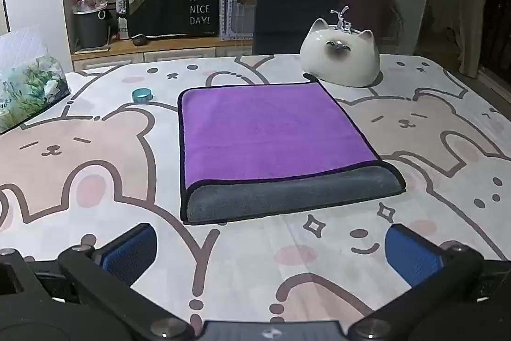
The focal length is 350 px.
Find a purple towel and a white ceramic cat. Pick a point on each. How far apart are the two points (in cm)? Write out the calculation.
Purple towel: pixel (275, 132), depth ≈ 55.1 cm
White ceramic cat: pixel (337, 53), depth ≈ 68.3 cm
Difference across the image ≈ 21.1 cm
Depth difference = 68.3 − 55.1 = 13.2 cm
Straight-line distance = √(difference across the image² + depth difference²) = √(21.1² + 13.2²) = 24.9 cm
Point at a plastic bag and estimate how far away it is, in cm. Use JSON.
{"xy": [22, 80], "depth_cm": 51.7}
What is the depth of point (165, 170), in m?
0.466
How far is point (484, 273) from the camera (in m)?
0.081
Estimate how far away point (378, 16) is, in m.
2.133
